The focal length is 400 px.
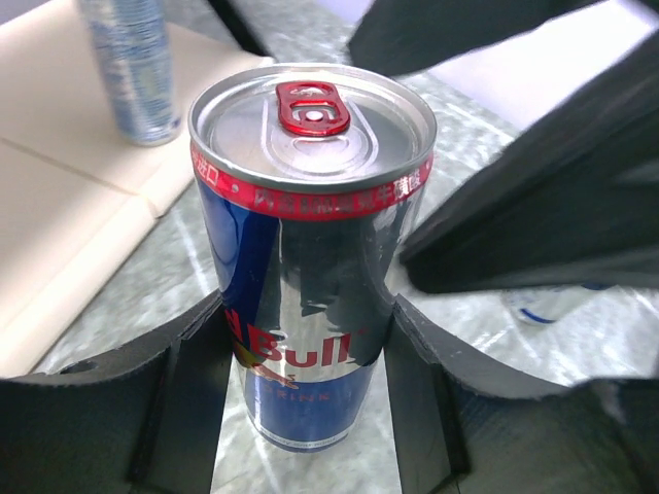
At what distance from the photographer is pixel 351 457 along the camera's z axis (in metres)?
0.251

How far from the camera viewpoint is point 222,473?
9.19 inches

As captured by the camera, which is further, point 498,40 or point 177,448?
point 498,40

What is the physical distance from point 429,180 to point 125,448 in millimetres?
386

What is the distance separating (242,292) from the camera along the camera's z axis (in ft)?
0.307

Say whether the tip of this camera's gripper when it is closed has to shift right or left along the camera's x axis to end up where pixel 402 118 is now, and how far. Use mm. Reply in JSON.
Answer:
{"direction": "right", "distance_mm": 23}

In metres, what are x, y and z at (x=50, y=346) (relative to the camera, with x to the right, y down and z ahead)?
(-0.177, 0.062, 0.255)

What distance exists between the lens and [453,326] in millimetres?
318

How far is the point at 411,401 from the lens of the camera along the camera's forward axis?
96 mm

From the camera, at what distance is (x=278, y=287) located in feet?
0.287

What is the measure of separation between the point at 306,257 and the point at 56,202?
0.944 feet

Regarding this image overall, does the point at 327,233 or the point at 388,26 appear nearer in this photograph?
the point at 327,233

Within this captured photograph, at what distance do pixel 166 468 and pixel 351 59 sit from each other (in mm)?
115

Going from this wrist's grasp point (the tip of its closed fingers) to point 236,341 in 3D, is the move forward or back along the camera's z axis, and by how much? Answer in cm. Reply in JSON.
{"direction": "back", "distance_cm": 3.3}

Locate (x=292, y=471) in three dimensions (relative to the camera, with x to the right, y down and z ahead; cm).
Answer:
(-2.1, 13.4, 24.0)

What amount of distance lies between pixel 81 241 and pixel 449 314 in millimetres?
278

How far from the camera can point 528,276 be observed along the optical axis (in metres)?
0.066

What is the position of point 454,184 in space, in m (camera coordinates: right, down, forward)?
(0.130, -0.067, 0.415)

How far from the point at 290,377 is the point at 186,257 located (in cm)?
22.3

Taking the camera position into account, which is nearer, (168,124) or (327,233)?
(327,233)

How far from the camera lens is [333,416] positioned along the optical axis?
13.9cm

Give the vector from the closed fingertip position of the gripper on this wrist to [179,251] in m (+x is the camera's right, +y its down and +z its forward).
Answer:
(-0.110, -0.016, 0.164)

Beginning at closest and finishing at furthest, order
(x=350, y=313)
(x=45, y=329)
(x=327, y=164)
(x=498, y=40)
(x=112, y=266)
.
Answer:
(x=327, y=164) → (x=350, y=313) → (x=498, y=40) → (x=45, y=329) → (x=112, y=266)

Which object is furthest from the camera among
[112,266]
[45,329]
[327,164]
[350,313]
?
[112,266]

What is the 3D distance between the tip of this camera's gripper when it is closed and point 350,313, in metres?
0.053

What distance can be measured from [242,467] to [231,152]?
221 mm

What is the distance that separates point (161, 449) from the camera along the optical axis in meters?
0.079
